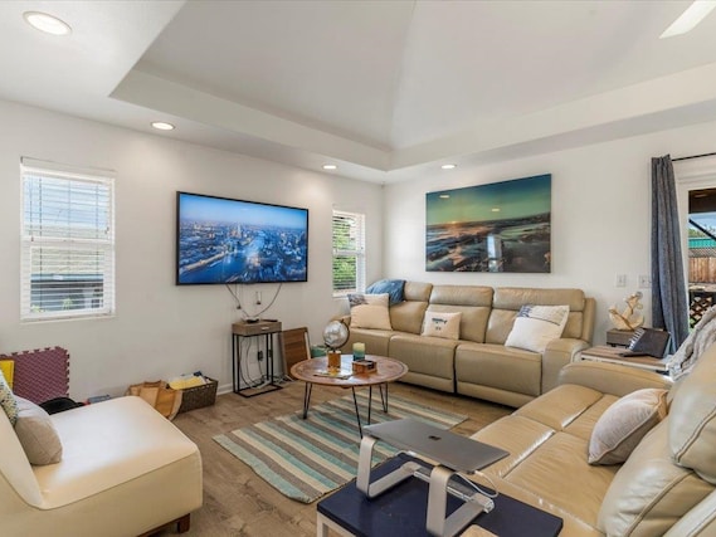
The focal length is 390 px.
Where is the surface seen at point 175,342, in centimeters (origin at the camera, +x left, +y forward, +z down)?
(166, 357, 67)

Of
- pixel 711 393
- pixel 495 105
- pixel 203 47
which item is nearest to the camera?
pixel 711 393

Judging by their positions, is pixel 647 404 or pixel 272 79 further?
pixel 272 79

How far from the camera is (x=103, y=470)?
5.32 feet

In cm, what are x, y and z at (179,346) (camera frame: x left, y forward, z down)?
(163, 360, 71)

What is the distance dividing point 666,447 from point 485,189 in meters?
3.71

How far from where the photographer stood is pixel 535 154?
4028mm

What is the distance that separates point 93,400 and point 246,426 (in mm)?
1194

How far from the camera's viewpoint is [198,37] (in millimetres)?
2616

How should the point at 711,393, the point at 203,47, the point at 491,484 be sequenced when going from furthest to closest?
the point at 203,47, the point at 491,484, the point at 711,393

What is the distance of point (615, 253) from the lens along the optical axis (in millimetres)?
3621

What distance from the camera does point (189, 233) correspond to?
3621 millimetres

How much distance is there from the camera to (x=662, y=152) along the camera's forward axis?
11.0 ft

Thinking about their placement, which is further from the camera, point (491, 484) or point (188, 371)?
point (188, 371)

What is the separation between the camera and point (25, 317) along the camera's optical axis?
2.84 m

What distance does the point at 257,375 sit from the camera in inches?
164

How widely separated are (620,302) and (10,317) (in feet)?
16.2

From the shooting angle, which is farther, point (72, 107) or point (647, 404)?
point (72, 107)

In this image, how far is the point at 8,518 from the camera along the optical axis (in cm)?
137

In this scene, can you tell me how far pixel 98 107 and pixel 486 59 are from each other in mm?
2910

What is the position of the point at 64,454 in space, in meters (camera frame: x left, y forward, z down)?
(1.28, 1.72, 0.81)

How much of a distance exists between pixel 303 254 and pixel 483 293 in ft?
6.79

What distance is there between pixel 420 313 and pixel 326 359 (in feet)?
5.44
